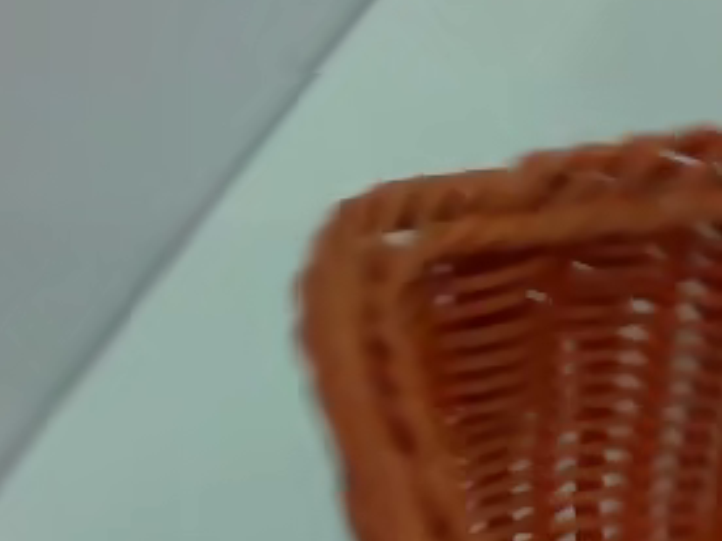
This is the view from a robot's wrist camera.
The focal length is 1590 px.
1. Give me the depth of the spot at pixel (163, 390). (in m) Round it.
0.49 m
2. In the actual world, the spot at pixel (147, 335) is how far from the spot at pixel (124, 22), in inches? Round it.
4 in
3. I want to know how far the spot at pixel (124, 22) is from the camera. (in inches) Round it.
18 in
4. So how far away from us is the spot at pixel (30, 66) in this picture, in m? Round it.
0.45 m
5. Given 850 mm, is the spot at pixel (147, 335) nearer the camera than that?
yes
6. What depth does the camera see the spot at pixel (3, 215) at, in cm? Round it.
47 cm
